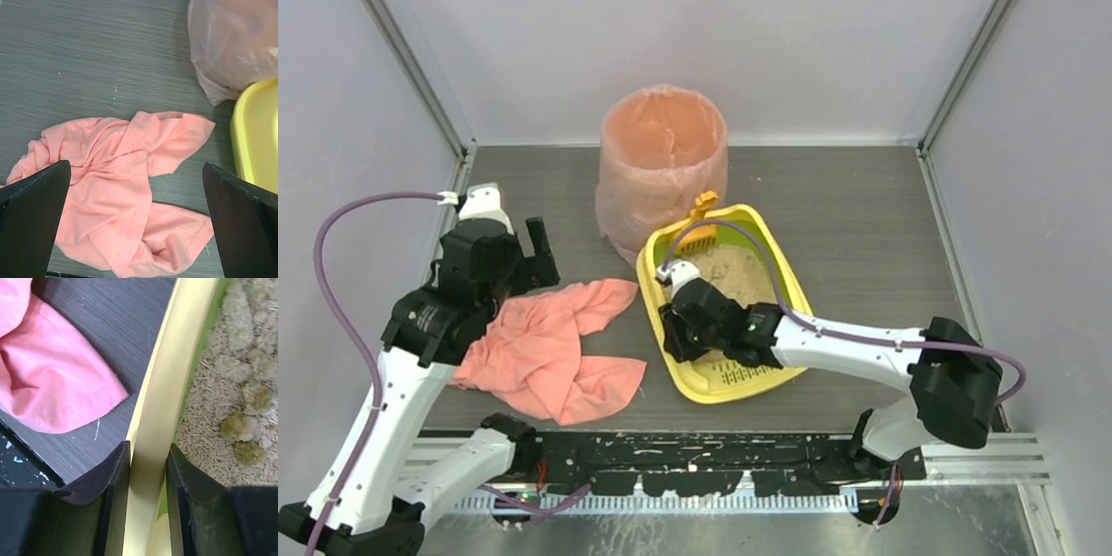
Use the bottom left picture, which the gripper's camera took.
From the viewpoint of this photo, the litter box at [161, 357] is 104 mm away.
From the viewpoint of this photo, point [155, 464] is 121 mm away.
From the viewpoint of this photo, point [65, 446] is 276 mm away.
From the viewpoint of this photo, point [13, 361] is 259 mm away.
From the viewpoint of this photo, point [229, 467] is 218 mm away.
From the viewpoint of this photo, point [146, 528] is 130 mm away.
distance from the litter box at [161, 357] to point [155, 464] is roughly 50 mm
